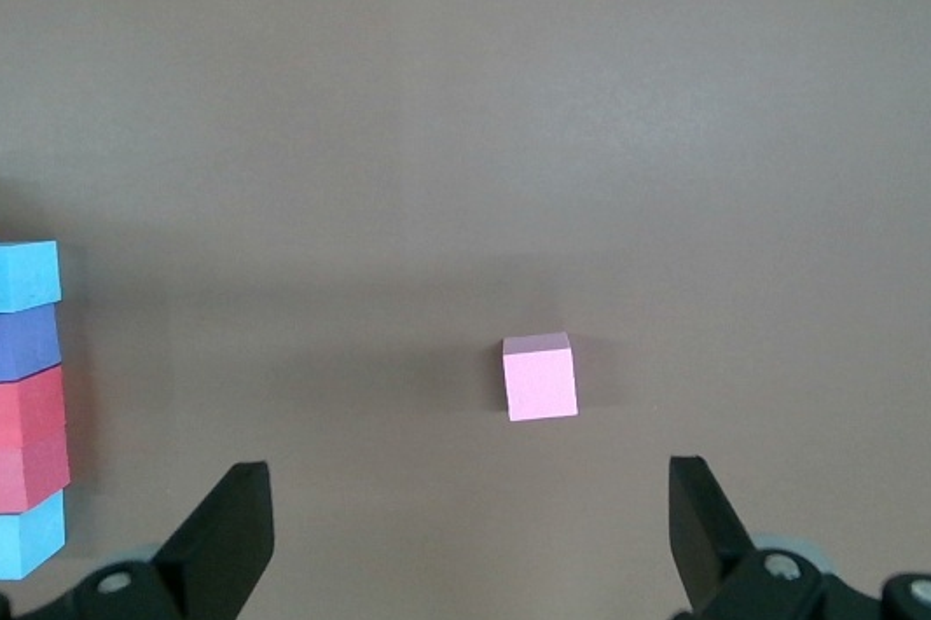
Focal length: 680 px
would 100 cm of forward travel leave the gripper short of the pink block near column 537, row 360
(yes/no) no
Within 5 cm, is the end effector aimed at the pink block near column 537, row 360? (yes/no) no
